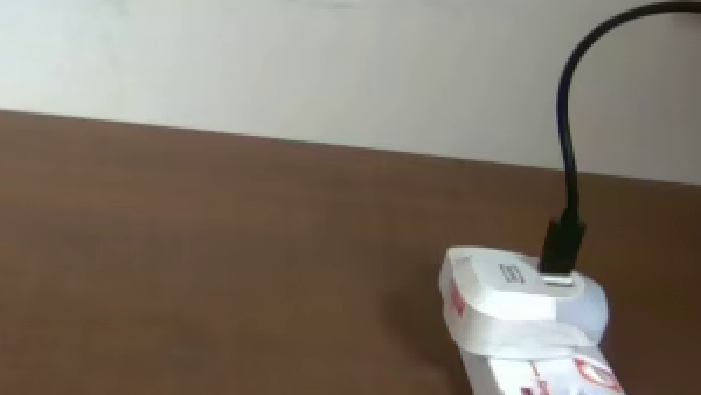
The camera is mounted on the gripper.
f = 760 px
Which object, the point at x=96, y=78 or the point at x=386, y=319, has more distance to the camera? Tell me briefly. Farther: the point at x=96, y=78
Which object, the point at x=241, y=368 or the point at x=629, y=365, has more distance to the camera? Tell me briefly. Farther: the point at x=629, y=365
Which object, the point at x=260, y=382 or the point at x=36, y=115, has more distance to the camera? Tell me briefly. Farther: the point at x=36, y=115
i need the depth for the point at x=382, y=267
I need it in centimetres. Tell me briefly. About 48.0 centimetres from the camera.
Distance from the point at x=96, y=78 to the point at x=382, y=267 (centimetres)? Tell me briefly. They're about 28.3 centimetres apart.
